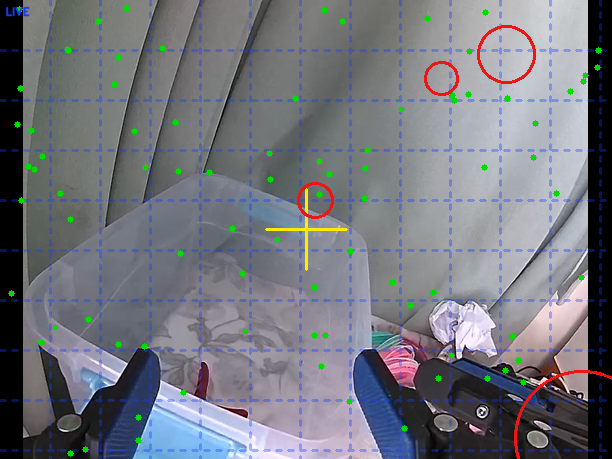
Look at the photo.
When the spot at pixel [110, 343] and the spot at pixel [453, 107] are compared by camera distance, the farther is the spot at pixel [453, 107].
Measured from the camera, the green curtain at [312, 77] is 40.5 centimeters away.
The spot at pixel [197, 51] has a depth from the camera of 30.4 centimeters.
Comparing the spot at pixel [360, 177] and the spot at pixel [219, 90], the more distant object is the spot at pixel [360, 177].
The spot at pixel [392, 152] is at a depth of 43.0 centimeters.
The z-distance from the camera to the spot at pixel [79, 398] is 15.0 centimeters.
